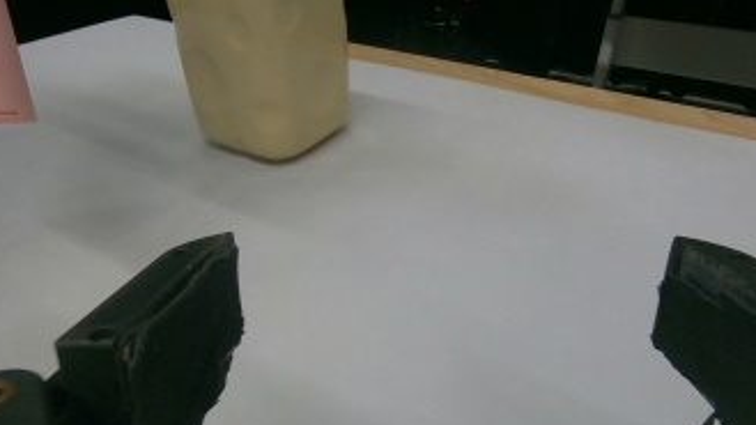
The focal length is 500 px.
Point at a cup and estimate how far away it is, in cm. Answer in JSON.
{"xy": [260, 56], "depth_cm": 26.8}
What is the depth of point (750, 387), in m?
0.071
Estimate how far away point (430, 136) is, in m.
0.346
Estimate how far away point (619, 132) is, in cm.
35.2
